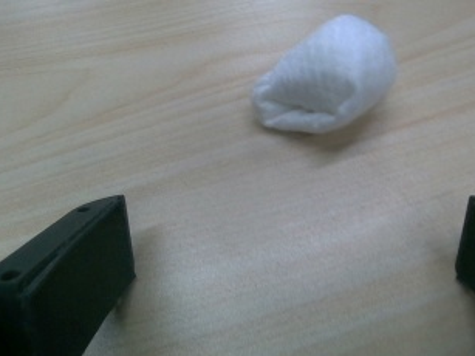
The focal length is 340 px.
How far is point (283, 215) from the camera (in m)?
0.10
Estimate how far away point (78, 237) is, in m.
0.07
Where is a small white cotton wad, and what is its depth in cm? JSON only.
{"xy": [328, 81], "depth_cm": 9.8}
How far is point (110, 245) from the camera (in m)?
0.07
